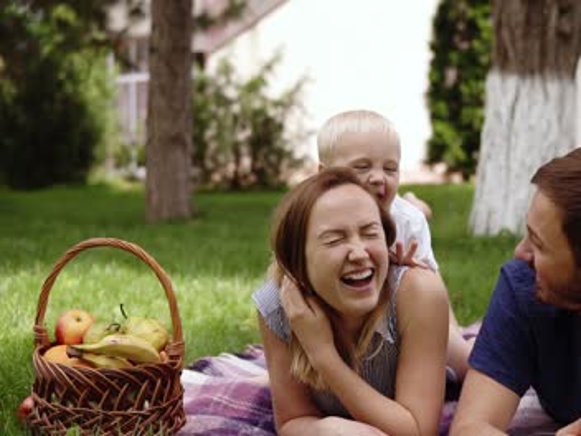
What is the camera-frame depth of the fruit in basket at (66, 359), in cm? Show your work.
Edge pixels: (42, 354), (93, 366)
True size across the view ≈ 16.4 cm
Apparent size = sqrt((93 - 42)^2 + (366 - 354)^2) = 52 px
Focal length ≈ 1210 px
Depth = focal length * true size / apparent size = 1210 * 16.4 / 52 = 381.6 cm
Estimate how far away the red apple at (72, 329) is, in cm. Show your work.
Edge pixels: (55, 325), (93, 325)
True size across the view ≈ 12.5 cm
Apparent size = 93 - 55 = 38 px
Depth = focal length * true size / apparent size = 1210 * 12.5 / 38 = 398.0 cm
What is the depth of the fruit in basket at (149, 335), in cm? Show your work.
Edge pixels: (124, 320), (168, 343)
True size across the view ≈ 15.8 cm
Apparent size = sqrt((168 - 124)^2 + (343 - 320)^2) = 50 px
Depth = focal length * true size / apparent size = 1210 * 15.8 / 50 = 382.4 cm
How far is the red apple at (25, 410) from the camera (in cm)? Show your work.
Edge pixels: (31, 395), (19, 419)
True size across the view ≈ 8.8 cm
Apparent size = sqrt((31 - 19)^2 + (419 - 395)^2) = 27 px
Depth = focal length * true size / apparent size = 1210 * 8.8 / 27 = 394.4 cm
